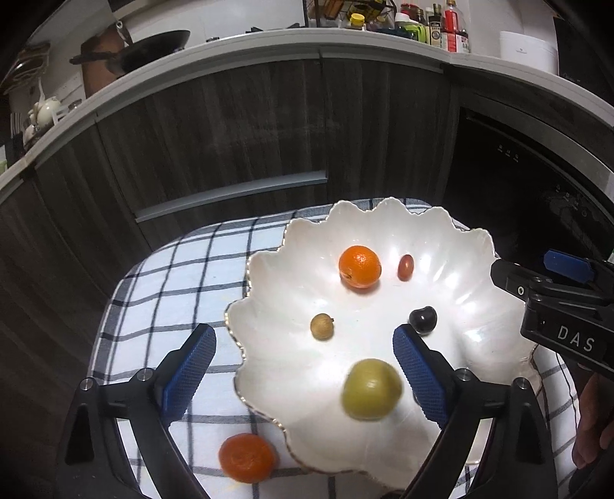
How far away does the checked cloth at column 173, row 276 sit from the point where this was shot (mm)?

297 millimeters from the camera.

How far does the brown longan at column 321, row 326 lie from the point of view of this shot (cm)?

It's 21 centimeters away.

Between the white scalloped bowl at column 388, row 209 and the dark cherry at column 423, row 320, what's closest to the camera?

The dark cherry is closest.

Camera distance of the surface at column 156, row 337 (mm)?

Somewhere near 229 millimeters.

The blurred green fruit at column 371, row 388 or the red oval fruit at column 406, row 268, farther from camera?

the red oval fruit

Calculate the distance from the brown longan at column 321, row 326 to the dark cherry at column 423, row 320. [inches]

~4 inches

